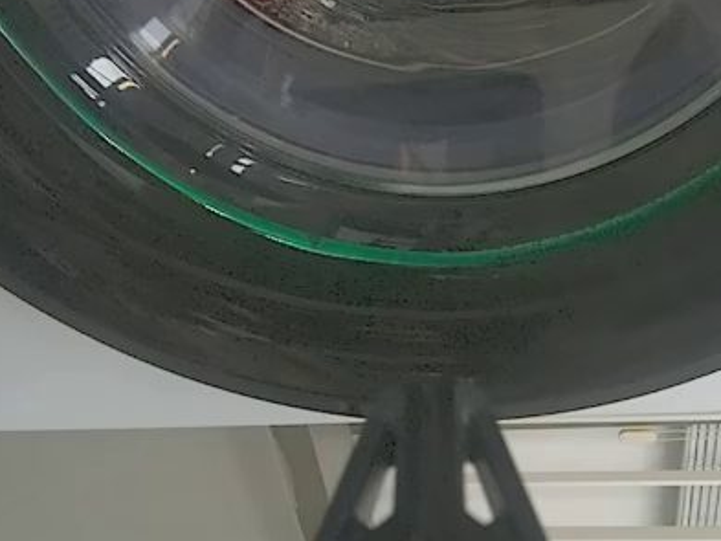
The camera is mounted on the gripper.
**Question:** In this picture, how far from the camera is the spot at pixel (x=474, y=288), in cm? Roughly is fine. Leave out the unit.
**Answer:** 37

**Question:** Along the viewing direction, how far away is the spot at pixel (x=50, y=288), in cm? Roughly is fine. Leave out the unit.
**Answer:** 37

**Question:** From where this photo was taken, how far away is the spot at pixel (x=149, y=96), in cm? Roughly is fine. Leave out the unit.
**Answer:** 38

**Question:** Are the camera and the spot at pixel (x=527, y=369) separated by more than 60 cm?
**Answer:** no

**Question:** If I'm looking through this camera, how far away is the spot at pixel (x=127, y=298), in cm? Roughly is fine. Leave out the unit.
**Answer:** 38

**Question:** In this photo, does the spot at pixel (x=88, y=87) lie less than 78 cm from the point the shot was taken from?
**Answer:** yes

